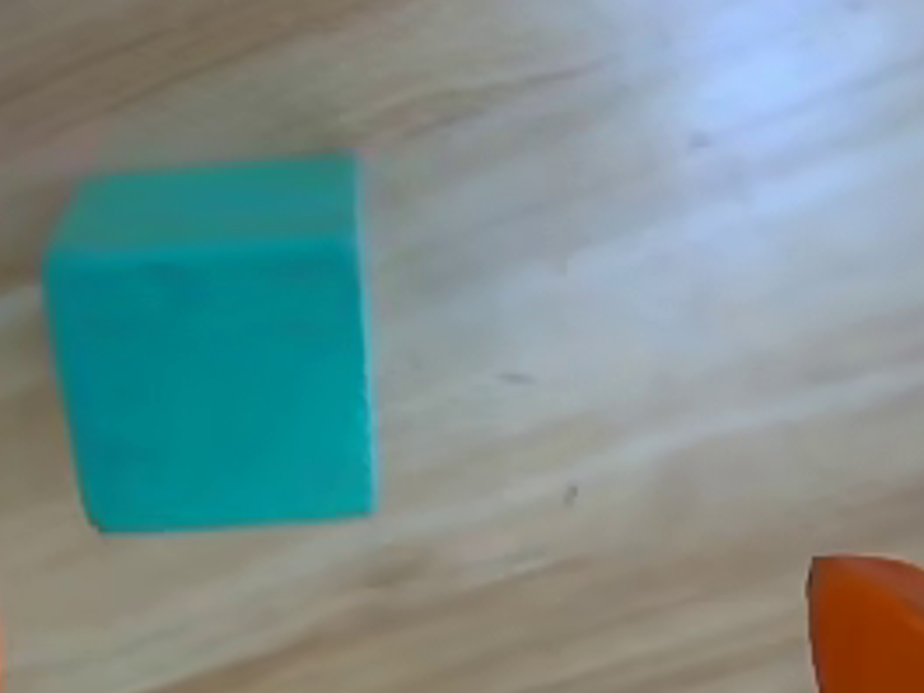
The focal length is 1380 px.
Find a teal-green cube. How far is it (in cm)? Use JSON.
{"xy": [208, 330], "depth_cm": 17.5}
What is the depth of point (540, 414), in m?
0.225
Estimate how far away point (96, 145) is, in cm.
20.4
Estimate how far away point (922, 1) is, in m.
0.191
